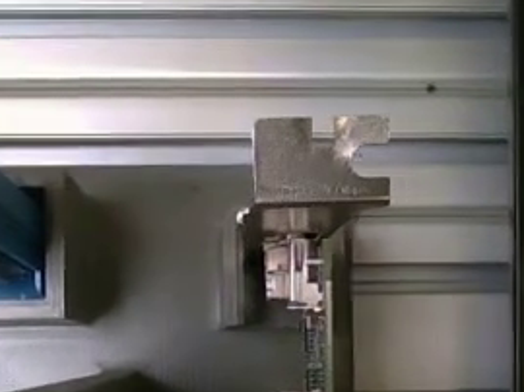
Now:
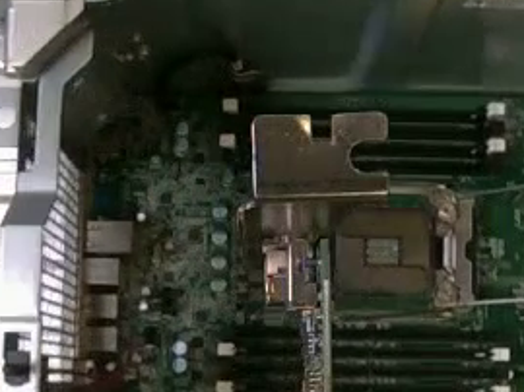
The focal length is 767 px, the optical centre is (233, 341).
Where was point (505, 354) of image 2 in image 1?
out of view
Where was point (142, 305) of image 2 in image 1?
out of view
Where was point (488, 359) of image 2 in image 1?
out of view
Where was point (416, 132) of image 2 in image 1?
out of view
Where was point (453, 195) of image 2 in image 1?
out of view
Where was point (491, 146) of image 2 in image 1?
out of view
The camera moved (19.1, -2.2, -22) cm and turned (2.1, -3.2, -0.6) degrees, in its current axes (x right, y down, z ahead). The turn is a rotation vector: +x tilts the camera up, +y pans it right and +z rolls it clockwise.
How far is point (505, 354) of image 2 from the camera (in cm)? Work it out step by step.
Same point in image 1: out of view, so can't triangulate
Estimated depth ≈ 41.1 cm
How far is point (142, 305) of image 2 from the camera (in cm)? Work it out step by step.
Same point in image 1: out of view, so can't triangulate
Estimated depth ≈ 42.6 cm
